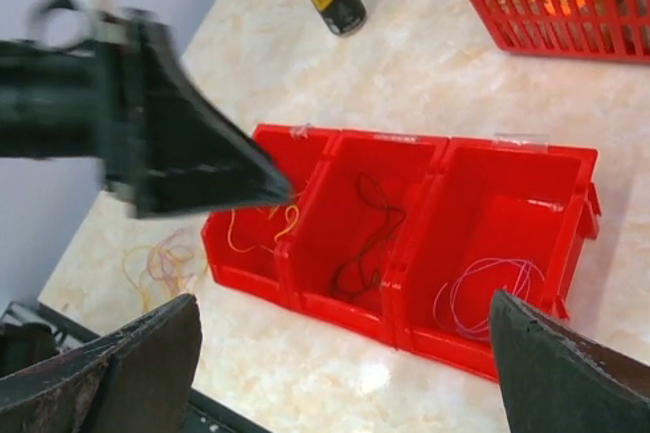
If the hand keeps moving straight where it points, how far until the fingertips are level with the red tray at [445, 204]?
8.4 in
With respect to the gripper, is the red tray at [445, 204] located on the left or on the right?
Right
